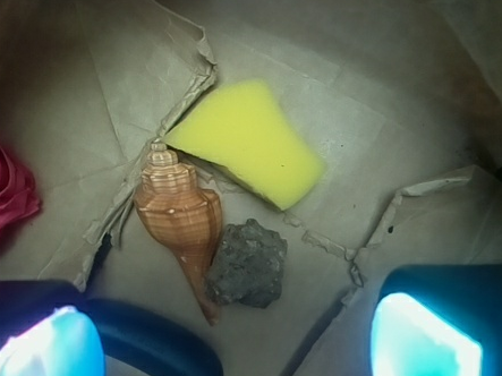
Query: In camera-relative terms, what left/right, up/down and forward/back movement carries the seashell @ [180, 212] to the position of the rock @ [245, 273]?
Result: right by 1.0 in, down by 1.0 in and forward by 0.1 in
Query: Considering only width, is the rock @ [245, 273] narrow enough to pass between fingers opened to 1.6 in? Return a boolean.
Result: true
